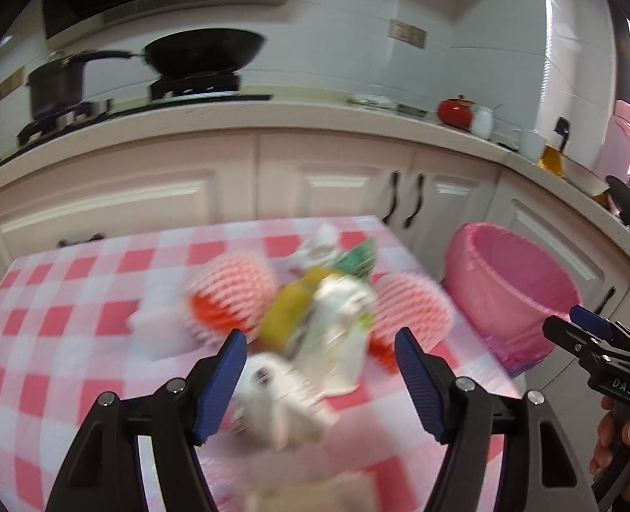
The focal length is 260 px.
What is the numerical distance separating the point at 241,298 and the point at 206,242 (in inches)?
8.27

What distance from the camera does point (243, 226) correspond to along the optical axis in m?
0.42

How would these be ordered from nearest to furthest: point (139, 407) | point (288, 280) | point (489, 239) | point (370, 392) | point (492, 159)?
point (139, 407) → point (370, 392) → point (288, 280) → point (489, 239) → point (492, 159)

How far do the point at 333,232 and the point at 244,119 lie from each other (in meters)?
0.20

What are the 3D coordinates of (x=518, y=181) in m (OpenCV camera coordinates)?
(0.495, -0.190, 0.480)

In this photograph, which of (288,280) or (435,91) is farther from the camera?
(435,91)

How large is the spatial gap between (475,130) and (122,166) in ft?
3.05

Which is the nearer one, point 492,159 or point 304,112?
point 304,112

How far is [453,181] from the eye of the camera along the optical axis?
0.53m

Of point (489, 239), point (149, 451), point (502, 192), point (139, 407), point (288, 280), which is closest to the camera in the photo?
point (139, 407)

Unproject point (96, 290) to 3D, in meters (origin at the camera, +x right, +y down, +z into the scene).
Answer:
(-0.296, 0.043, 0.261)

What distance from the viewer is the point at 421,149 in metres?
0.46

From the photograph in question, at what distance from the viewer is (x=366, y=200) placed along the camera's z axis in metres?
0.50

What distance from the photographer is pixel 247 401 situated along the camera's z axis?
0.15 m

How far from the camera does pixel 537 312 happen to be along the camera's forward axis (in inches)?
8.52

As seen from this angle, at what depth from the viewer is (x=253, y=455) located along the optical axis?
0.504 ft

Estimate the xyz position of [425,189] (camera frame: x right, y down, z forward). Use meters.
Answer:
(0.236, -0.145, 0.518)

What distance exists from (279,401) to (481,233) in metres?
0.41

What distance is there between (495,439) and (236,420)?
238 millimetres

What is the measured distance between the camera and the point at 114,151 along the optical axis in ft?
0.98

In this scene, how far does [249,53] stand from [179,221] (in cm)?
42.0

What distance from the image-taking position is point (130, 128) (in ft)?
0.90

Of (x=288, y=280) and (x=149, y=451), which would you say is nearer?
(x=149, y=451)
